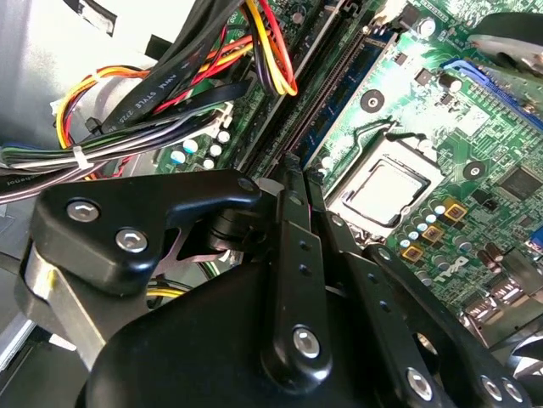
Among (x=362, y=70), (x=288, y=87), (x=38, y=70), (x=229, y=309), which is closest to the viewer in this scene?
(x=229, y=309)

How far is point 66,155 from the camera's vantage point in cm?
11.1

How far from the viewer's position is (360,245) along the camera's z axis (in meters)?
0.21

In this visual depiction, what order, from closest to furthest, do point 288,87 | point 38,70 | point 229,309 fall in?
1. point 229,309
2. point 288,87
3. point 38,70

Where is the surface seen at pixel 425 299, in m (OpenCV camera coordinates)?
(0.047, 0.030, 0.102)

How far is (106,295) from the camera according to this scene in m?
0.07

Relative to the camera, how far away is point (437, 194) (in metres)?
0.19

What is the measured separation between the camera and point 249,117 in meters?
0.17

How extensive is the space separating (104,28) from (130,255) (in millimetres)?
87

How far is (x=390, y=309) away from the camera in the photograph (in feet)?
0.27

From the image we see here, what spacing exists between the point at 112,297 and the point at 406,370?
0.06 metres

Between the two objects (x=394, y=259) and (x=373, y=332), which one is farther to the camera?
(x=394, y=259)

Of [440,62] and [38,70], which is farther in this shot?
[38,70]

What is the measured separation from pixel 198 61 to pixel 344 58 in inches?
3.07

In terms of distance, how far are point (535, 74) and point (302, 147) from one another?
0.10 m

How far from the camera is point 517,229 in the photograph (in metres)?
0.21

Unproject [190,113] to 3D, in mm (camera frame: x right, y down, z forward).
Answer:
(-29, -32, 122)

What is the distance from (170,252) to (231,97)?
64mm

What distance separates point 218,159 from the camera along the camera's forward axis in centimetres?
17.6

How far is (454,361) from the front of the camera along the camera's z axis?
3.32 inches

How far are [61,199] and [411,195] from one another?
0.17 m

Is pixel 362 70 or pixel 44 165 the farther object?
pixel 362 70

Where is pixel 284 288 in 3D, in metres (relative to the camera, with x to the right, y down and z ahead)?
(0.003, 0.019, 0.075)
